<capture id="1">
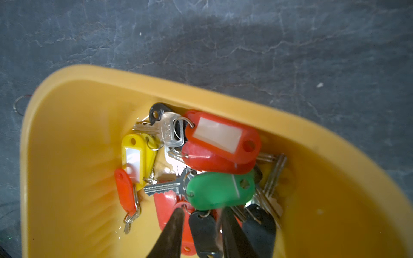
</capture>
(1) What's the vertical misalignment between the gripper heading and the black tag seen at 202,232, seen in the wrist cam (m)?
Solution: down: 0.026 m
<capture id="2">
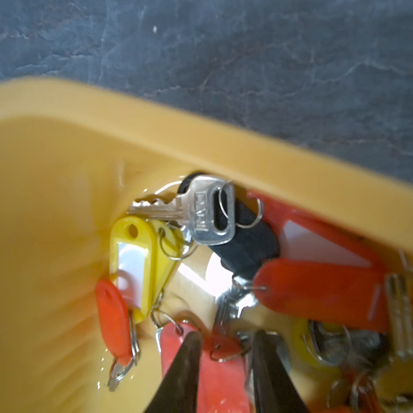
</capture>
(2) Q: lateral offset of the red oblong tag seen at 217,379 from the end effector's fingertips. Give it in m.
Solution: left: 0.004 m
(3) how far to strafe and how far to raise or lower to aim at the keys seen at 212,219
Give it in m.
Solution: left: 0.006 m, then up: 0.043 m
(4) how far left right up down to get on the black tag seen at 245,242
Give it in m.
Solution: right: 0.007 m, then up: 0.037 m
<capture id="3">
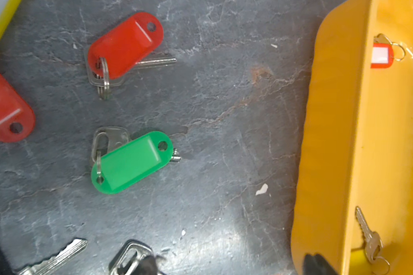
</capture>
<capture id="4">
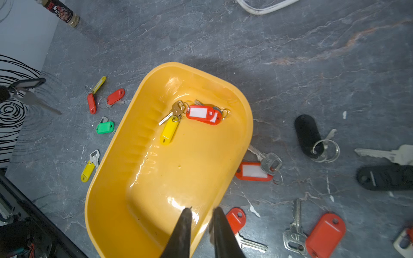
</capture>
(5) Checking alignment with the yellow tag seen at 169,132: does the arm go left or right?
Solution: left
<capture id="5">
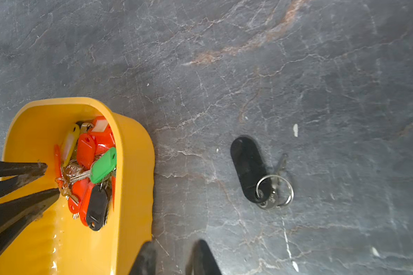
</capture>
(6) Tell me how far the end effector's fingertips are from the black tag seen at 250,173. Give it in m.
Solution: 0.105 m
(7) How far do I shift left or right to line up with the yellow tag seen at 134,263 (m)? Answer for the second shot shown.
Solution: left: 0.042 m
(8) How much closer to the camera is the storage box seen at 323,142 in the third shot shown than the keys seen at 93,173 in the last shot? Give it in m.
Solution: 0.057 m
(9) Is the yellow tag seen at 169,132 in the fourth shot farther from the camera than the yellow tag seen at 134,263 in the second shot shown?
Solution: yes
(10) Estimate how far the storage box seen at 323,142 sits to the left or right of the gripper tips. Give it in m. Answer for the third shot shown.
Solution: right: 0.063 m
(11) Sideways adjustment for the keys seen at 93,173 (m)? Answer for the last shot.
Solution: left: 0.085 m
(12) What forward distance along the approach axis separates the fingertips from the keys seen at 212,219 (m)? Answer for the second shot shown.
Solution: 0.015 m
